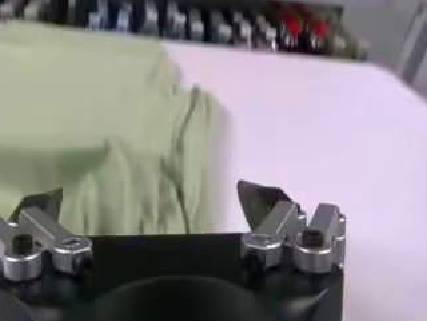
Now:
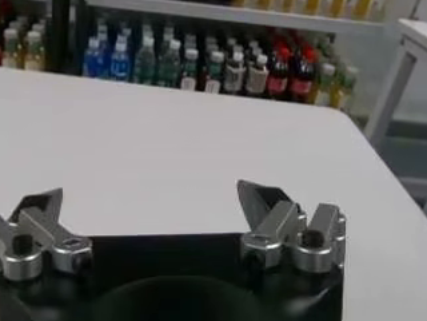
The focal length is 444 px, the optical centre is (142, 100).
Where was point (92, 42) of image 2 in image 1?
[93, 18]
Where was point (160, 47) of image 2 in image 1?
[165, 22]
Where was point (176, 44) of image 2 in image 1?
[181, 19]
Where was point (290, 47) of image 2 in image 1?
[298, 22]
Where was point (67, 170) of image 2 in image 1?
[88, 125]
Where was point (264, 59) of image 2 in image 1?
[273, 33]
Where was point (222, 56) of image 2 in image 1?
[229, 31]
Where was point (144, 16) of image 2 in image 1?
out of view
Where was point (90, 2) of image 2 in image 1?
out of view
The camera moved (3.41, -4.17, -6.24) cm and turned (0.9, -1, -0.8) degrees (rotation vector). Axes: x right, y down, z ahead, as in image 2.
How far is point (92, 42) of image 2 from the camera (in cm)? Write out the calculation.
Match in image 1: (93, 18)
Lens distortion: small
Without the rotation = (93, 18) rotated by (-0.9, 1, 0.8) degrees = (102, 25)
Parallax in y = 25 - 42 = -17 px
Pixels from centre = 25 - 100 = -75 px
Depth = (focal length * move down - pixels from centre * move ahead) / parallax = (444 * (-4.17) - (-75) * (-6.24)) / (-17) = (-1851.48 - 468) / (-17) = -2319.48 / (-17) = 136.4 cm
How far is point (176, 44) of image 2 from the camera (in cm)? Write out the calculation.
Match in image 1: (181, 19)
Lens distortion: small
Without the rotation = (181, 19) rotated by (-0.9, 1, 0.8) degrees = (190, 27)
Parallax in y = 27 - 44 = -17 px
Pixels from centre = 27 - 100 = -73 px
Depth = (focal length * move down - pixels from centre * move ahead) / parallax = (444 * (-4.17) - (-73) * (-6.24)) / (-17) = (-1851.48 - 455.52) / (-17) = -2307 / (-17) = 135.7 cm
